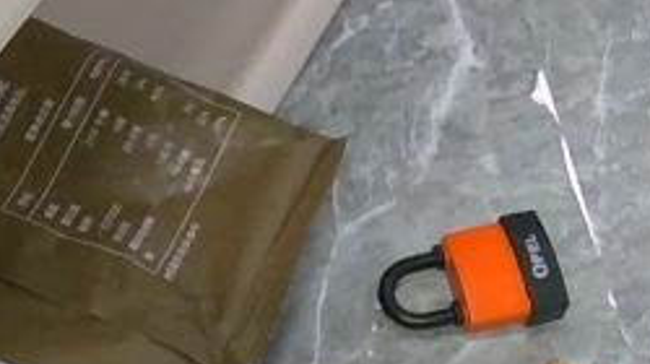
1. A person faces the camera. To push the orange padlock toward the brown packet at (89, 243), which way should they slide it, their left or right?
right
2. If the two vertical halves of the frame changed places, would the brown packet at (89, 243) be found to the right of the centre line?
yes
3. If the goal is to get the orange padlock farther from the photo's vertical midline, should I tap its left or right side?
left
